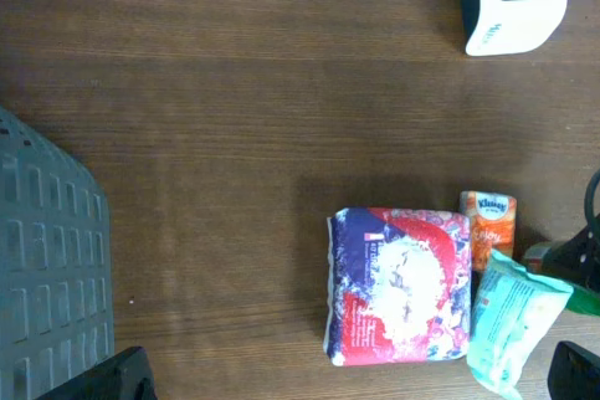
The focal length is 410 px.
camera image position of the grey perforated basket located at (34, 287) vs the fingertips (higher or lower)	higher
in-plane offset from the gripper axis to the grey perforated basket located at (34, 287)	190 mm to the left / 66 mm down
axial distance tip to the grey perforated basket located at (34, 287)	125 mm
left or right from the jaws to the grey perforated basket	left
